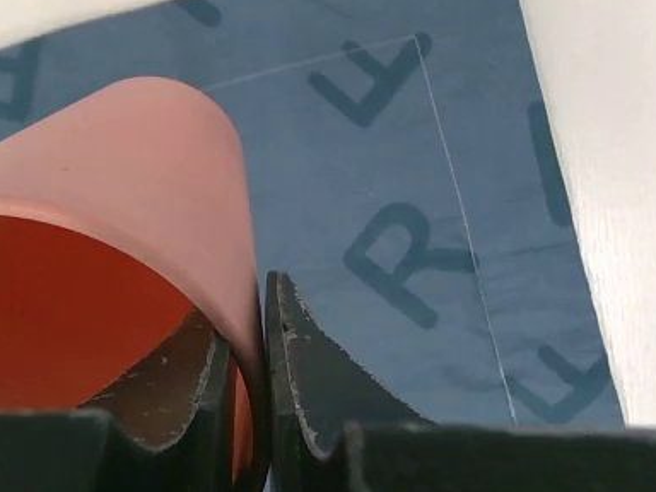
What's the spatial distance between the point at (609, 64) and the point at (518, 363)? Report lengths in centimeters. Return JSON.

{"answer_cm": 15.0}

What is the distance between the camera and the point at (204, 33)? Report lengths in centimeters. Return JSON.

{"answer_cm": 32.1}

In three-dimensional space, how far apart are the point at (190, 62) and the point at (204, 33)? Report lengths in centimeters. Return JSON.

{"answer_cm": 1.6}

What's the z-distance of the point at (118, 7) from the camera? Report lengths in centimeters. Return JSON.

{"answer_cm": 32.2}

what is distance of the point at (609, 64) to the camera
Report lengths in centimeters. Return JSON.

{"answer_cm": 32.2}

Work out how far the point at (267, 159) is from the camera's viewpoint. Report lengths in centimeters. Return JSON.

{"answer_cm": 33.0}

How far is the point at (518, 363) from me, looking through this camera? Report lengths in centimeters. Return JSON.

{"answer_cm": 34.2}

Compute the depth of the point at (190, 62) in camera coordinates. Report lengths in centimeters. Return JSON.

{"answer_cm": 32.4}

